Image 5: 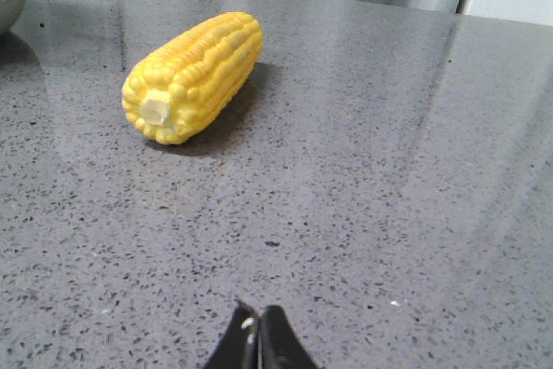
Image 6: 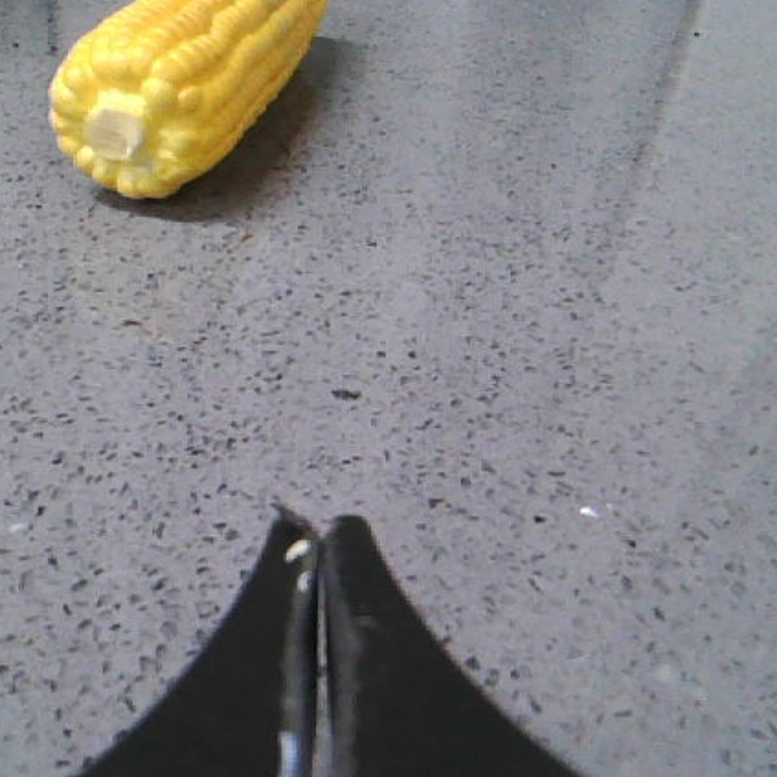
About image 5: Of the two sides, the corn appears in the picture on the left.
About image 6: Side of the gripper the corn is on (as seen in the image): left
